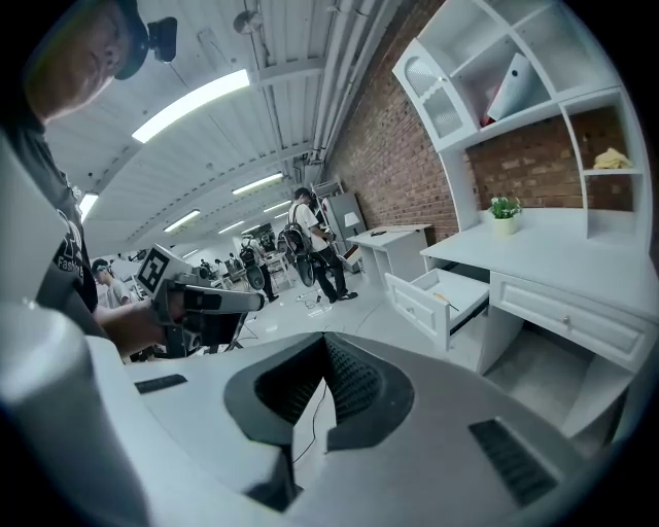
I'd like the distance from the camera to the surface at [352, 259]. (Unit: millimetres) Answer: 2221
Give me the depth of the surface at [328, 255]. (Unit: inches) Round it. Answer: 80
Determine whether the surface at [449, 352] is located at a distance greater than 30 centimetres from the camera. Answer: yes
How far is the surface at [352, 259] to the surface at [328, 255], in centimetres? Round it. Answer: 40
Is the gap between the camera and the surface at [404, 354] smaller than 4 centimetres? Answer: no
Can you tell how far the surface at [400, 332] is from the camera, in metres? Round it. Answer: 1.22
